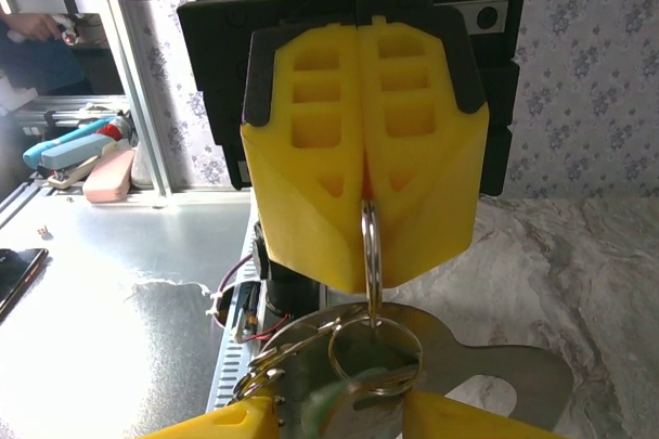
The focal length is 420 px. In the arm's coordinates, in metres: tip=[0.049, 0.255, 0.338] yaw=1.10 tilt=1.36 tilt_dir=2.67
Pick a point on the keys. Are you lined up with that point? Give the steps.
Keys: at (351, 411)
Where the gripper would land if lowered vertically: (341, 414)
Offset right in the picture ≈ 0.002 m
Offset up in the picture ≈ -0.002 m
Picture right, in the arm's axes = (cos(yaw), sin(yaw)) = (cos(1.10), sin(1.10)) = (0.454, 0.891)
Picture up, in the arm's axes = (-sin(yaw), cos(yaw)) = (-0.891, 0.454)
Move = offset right × picture right + offset up × picture up = 0.002 × (0.454, 0.891) + (-0.002) × (-0.891, 0.454) = (0.003, 0.001) m
Target = tip + move = (0.049, 0.255) + (0.003, 0.001) = (0.052, 0.256) m
Length of the move = √(0.003² + 0.001²) = 0.003 m
Lined up (within 0.02 m)? 0.003 < 0.02, so yes
